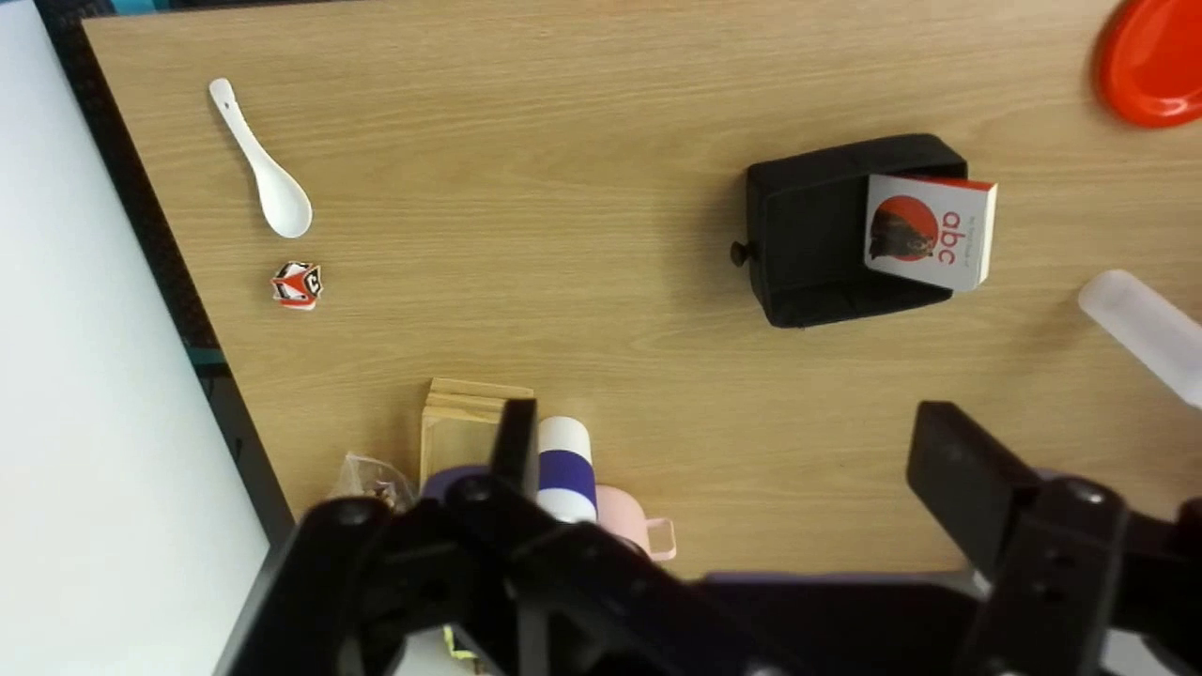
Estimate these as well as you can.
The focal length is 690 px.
Give me the direct distance from the pink mug at column 624, row 519 to the round red plate at column 1149, row 73.
Answer:
~66.6 centimeters.
will need to grip the book, how wide is it
Answer:
~10.8 centimeters.
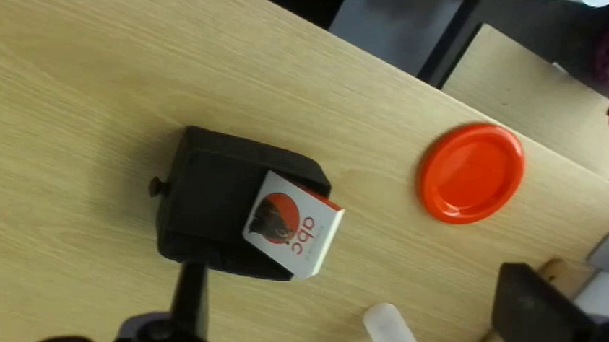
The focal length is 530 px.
Give me the direct distance from the round red plate at column 473, row 164 to the book at column 293, row 220.
Answer:
~25.1 centimeters.
will need to grip the round red plate, how wide is it
Answer:
~13.5 centimeters.
